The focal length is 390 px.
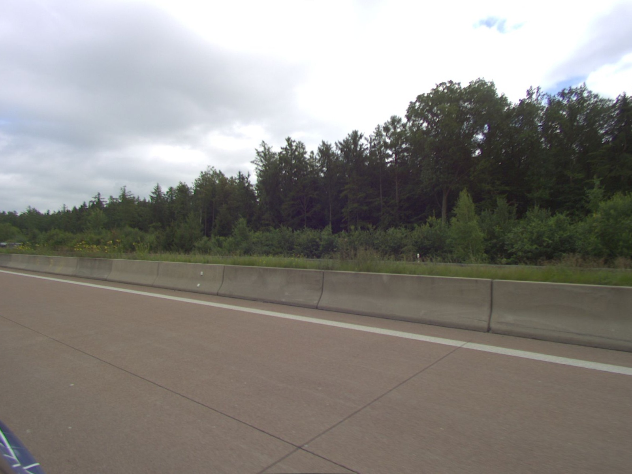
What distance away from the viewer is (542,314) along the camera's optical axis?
19.4 ft

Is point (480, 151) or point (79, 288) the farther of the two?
point (480, 151)

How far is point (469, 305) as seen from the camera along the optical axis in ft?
21.6

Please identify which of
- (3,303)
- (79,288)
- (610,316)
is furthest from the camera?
(79,288)

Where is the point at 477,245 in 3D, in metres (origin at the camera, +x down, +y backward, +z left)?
(0.85, -39.80, -16.28)

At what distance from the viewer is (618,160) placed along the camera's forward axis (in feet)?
176

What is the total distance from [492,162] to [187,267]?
55.8 metres

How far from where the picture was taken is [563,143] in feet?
186

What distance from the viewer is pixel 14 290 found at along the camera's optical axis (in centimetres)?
1267

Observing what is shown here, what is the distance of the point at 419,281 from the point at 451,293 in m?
0.62

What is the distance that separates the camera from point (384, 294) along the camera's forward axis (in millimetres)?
7583

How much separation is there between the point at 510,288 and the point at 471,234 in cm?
3532

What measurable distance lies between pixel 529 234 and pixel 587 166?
2423 cm

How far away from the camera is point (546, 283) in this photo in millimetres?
5910

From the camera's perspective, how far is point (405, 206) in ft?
242

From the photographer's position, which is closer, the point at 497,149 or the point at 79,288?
the point at 79,288

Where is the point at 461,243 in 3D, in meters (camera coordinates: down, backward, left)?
(0.60, -40.43, -14.87)

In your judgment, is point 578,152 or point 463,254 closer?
point 463,254

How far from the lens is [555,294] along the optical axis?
5.86 metres

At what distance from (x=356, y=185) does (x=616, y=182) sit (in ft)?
134

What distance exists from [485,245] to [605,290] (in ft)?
127

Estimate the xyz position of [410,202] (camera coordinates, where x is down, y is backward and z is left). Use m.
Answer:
(-6.30, -74.47, -17.84)

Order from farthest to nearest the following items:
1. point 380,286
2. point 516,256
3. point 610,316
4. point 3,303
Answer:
point 516,256, point 3,303, point 380,286, point 610,316
